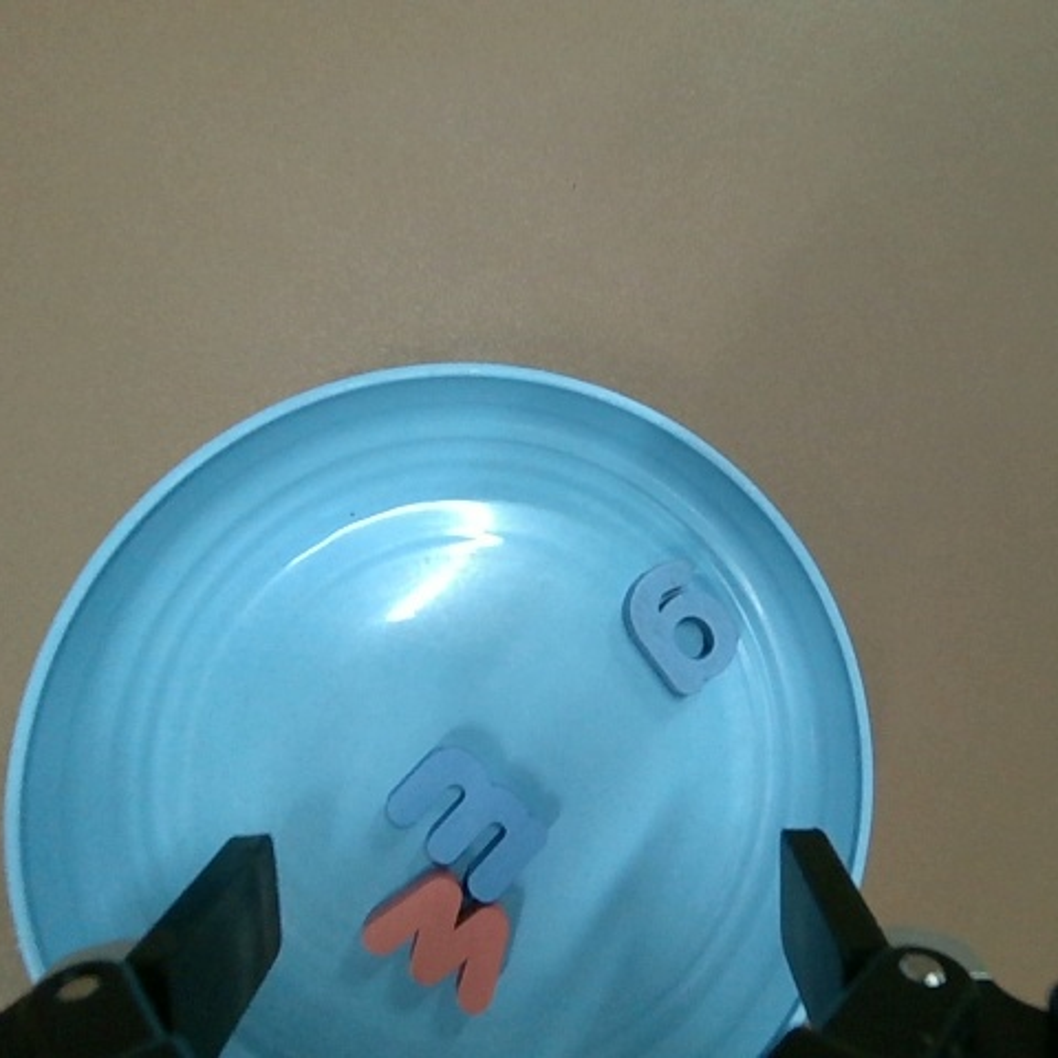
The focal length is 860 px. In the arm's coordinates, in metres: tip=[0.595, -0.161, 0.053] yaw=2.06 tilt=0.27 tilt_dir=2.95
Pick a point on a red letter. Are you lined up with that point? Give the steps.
Red letter: pixel (422, 915)
Where the gripper would land: (506, 788)
Gap right in the picture ≈ -0.021 m
Gap up in the picture ≈ -0.029 m
Picture right, in the arm's axes = (cos(yaw), sin(yaw)) = (cos(2.06), sin(2.06)) = (-0.470, 0.883)
Picture up, in the arm's axes = (-sin(yaw), cos(yaw)) = (-0.883, -0.470)
Move = gap right × picture right + gap up × picture up = -0.021 × (-0.470, 0.883) + (-0.029) × (-0.883, -0.470) = (0.035, -0.005) m
Target = tip + move = (0.595, -0.161) + (0.035, -0.005) = (0.630, -0.166) m
Distance to move = √(0.035² + (-0.005)²) = 0.035 m
Lined up (within 0.02 m)? 0.035 ≥ 0.02, so no
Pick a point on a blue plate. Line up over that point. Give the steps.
Blue plate: pixel (384, 574)
Where the gripper would land: (506, 788)
Gap right in the picture ≈ -0.031 m
Gap up in the picture ≈ 0.055 m
Picture right, in the arm's axes = (cos(yaw), sin(yaw)) = (cos(2.06), sin(2.06)) = (-0.470, 0.883)
Picture up, in the arm's axes = (-sin(yaw), cos(yaw)) = (-0.883, -0.470)
Move = gap right × picture right + gap up × picture up = -0.031 × (-0.470, 0.883) + 0.055 × (-0.883, -0.470) = (-0.034, -0.053) m
Target = tip + move = (0.595, -0.161) + (-0.034, -0.053) = (0.561, -0.214) m
Distance to move = √((-0.034)² + (-0.053)²) = 0.063 m
Lined up before the move (within 0.02 m)? 0.063 ≥ 0.02, so no
